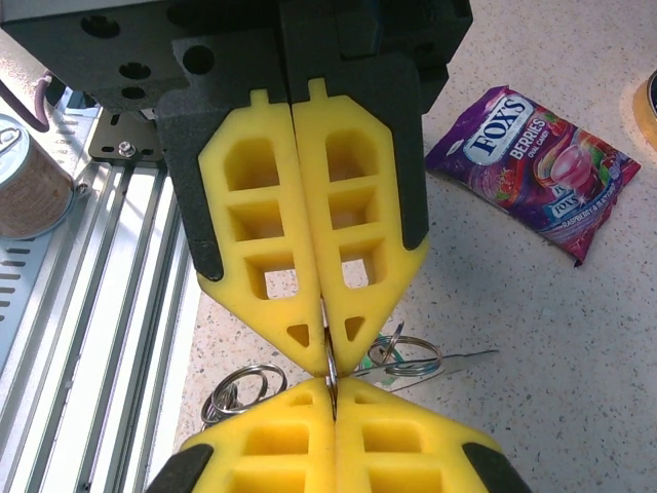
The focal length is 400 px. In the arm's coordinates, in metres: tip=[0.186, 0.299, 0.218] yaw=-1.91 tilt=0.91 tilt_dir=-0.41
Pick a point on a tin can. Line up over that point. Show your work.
Tin can: at (35, 187)
Spot straight below the gripper: (306, 429)
Error right in the image ~ -0.204 m
Error up in the image ~ 0.159 m
Image right, in the arm's axes = (cos(yaw), sin(yaw)) = (cos(-1.91), sin(-1.91)) = (-0.333, -0.943)
Image up, in the arm's axes = (-sin(yaw), cos(yaw)) = (0.943, -0.333)
Move = error right * image right + error up * image up = -0.204 * (-0.333, -0.943) + 0.159 * (0.943, -0.333) = (0.218, 0.139) m
Goal = tip + move = (0.186, 0.299) + (0.218, 0.139) = (0.404, 0.438) m
Distance to move = sqrt(0.218**2 + 0.139**2) = 0.259 m
Already lined up (within 0.02 m)? 0.259 >= 0.02, so no
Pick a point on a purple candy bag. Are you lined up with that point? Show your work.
Purple candy bag: at (526, 159)
Spot straight below the gripper: (306, 429)
Error right in the image ~ 0.188 m
Error up in the image ~ 0.217 m
Image right, in the arm's axes = (cos(yaw), sin(yaw)) = (cos(-1.91), sin(-1.91)) = (-0.333, -0.943)
Image up, in the arm's axes = (-sin(yaw), cos(yaw)) = (0.943, -0.333)
Move = error right * image right + error up * image up = 0.188 * (-0.333, -0.943) + 0.217 * (0.943, -0.333) = (0.142, -0.250) m
Goal = tip + move = (0.186, 0.299) + (0.142, -0.250) = (0.328, 0.049) m
Distance to move = sqrt(0.142**2 + (-0.250)**2) = 0.288 m
Lined up (within 0.02 m)? 0.288 >= 0.02, so no
